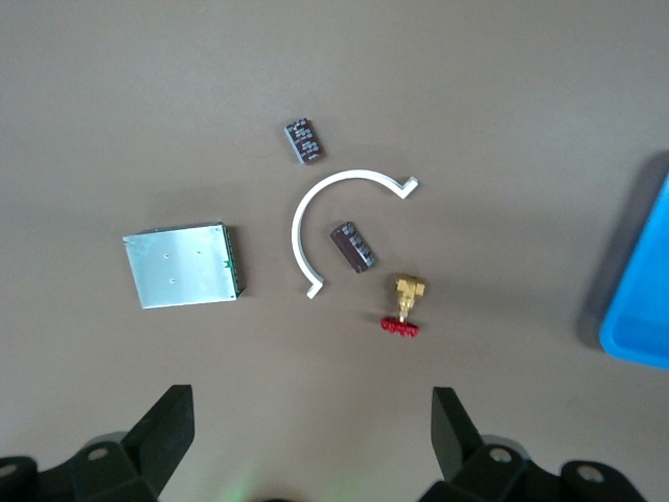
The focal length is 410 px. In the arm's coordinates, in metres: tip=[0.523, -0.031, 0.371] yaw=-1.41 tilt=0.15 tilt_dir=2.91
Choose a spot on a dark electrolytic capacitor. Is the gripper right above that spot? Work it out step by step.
Dark electrolytic capacitor: at (349, 241)
Spot straight below the gripper: (345, 241)
Gap right in the image ≈ 0.004 m
Gap up in the image ≈ 0.000 m
Image right, in the arm's axes = (cos(yaw), sin(yaw)) = (cos(-1.41), sin(-1.41)) = (0.160, -0.987)
Image up, in the arm's axes = (-sin(yaw), cos(yaw)) = (0.987, 0.160)
Move = gap right × image right + gap up × image up = 0.004 × (0.160, -0.987) + 0.000 × (0.987, 0.160) = (0.001, -0.004) m
New position = tip + move = (0.523, -0.031) + (0.001, -0.004) = (0.524, -0.035) m
Distance to move = √(0.001² + (-0.004)²) = 0.004 m
Lined up (within 0.02 m)? 0.004 < 0.02, so yes
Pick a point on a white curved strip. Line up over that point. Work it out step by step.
White curved strip: at (400, 190)
Spot straight below the gripper: (345, 241)
Gap right in the image ≈ 0.066 m
Gap up in the image ≈ 0.060 m
Image right, in the arm's axes = (cos(yaw), sin(yaw)) = (cos(-1.41), sin(-1.41)) = (0.160, -0.987)
Image up, in the arm's axes = (-sin(yaw), cos(yaw)) = (0.987, 0.160)
Move = gap right × image right + gap up × image up = 0.066 × (0.160, -0.987) + 0.060 × (0.987, 0.160) = (0.070, -0.056) m
New position = tip + move = (0.523, -0.031) + (0.070, -0.056) = (0.593, -0.087) m
Distance to move = √(0.070² + (-0.056)²) = 0.090 m
Lined up to begin with (within 0.02 m)? 0.090 ≥ 0.02, so no
